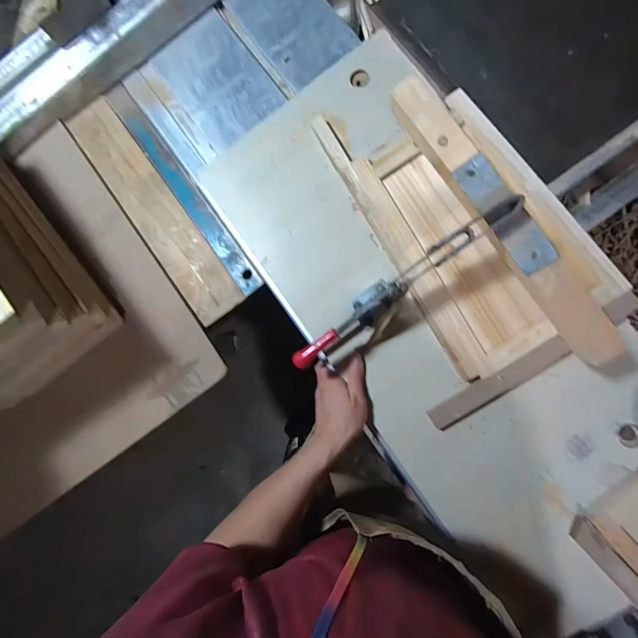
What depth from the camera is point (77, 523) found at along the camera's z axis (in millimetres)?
1284

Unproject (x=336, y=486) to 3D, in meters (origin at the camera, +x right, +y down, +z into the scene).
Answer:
(0.038, 0.351, 0.699)

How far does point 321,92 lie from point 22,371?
0.658m

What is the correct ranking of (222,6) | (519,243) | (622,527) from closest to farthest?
(519,243) → (622,527) → (222,6)

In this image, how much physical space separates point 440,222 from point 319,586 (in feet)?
1.528

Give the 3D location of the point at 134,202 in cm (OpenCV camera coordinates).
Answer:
(-32.6, -20.6, 58.9)

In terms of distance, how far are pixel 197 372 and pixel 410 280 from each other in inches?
14.83

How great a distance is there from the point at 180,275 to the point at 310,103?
366 millimetres

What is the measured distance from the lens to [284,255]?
548 mm

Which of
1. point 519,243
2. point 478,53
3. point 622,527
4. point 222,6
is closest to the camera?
point 519,243

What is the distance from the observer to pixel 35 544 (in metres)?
1.136

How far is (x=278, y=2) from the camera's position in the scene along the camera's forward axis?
61.0 cm

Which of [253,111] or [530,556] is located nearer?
[530,556]

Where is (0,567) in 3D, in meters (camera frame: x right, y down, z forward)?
(-0.985, 0.768, 1.028)

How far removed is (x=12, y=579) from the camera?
1097 millimetres

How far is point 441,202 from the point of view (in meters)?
0.503

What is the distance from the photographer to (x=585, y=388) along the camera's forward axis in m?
0.481

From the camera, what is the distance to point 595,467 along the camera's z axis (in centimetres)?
48.7

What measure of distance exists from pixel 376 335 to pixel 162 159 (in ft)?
1.596

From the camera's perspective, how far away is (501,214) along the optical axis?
408mm

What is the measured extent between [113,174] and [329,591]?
69.9 centimetres

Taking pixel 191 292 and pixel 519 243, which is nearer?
pixel 519 243
